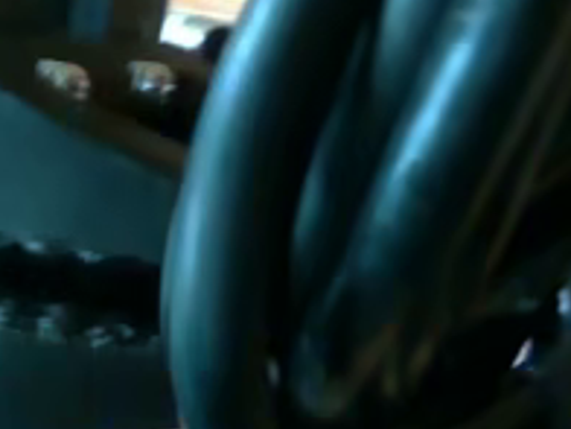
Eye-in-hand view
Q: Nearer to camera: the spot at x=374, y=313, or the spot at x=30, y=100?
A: the spot at x=374, y=313
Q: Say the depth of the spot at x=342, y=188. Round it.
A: 7cm
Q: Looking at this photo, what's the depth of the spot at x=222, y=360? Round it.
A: 7cm
